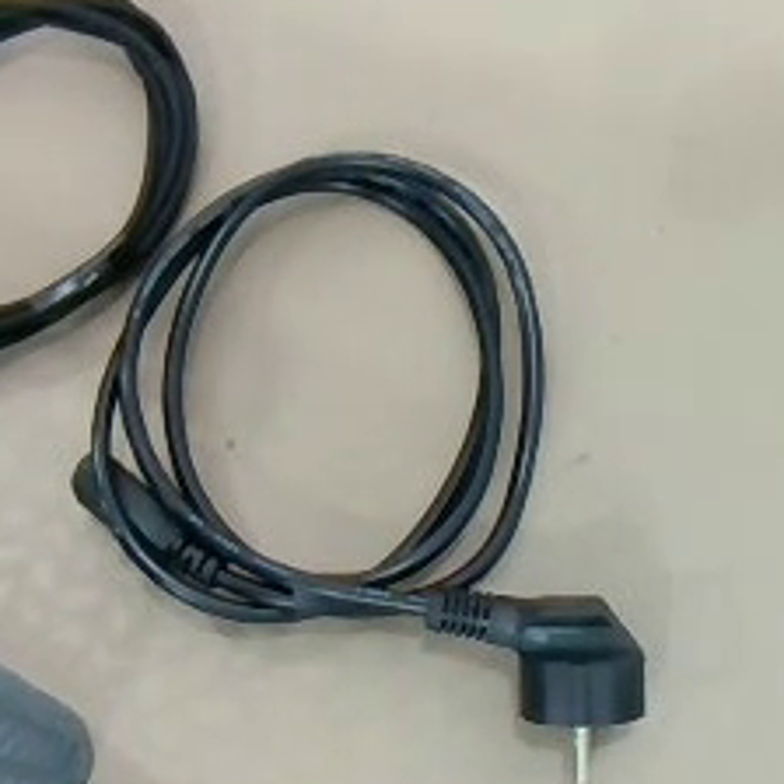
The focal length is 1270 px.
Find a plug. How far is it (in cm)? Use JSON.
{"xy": [579, 684], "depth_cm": 35.5}
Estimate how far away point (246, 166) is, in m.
0.44
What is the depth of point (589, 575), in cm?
39.9
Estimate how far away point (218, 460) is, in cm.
40.9
